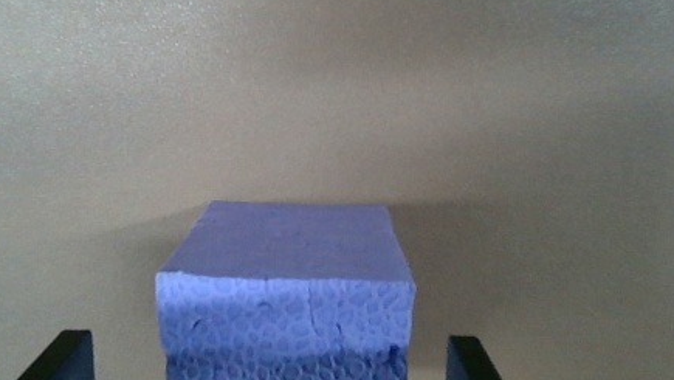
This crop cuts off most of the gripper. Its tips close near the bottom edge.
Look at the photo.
[request] How far is the purple block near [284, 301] from me, looking through this camera? A rough figure will do.
[reply] approx. 14 cm
